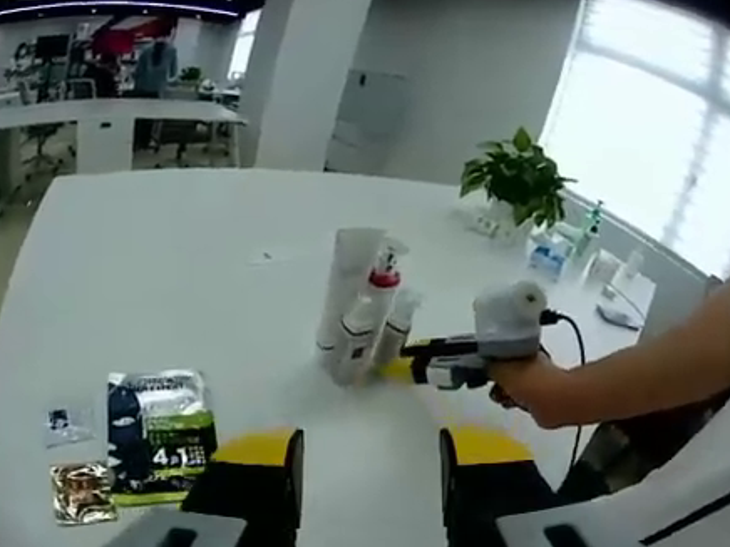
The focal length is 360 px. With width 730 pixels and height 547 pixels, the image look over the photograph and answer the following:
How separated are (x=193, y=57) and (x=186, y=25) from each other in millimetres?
725

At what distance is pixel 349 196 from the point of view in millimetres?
1108

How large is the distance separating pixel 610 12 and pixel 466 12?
1.316m

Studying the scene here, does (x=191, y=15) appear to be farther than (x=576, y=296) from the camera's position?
Yes

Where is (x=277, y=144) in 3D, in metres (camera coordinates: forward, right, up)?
(2.712, -0.723, 1.057)

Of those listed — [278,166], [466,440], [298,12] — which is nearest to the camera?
[466,440]

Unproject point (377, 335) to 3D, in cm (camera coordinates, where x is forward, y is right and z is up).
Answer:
(41.0, 1.5, -7.3)

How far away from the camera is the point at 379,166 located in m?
3.450

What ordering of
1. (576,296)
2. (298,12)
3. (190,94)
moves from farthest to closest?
(190,94) > (298,12) > (576,296)

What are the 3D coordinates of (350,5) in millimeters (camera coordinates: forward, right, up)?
(2294, -119, 2196)

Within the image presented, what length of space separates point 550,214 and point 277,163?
2.332 meters

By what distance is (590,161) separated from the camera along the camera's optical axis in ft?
6.573

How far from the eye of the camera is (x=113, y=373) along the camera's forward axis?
31.6 centimetres

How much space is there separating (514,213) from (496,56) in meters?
2.115

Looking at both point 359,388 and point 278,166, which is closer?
point 359,388

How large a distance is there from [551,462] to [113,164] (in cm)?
244.8

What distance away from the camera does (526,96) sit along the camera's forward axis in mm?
2238

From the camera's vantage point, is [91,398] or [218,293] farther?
[218,293]

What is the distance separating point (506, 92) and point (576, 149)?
0.730m

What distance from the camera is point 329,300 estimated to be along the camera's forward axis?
394 mm

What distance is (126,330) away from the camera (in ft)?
1.241

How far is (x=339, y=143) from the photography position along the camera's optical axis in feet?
12.198

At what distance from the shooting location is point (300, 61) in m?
2.394
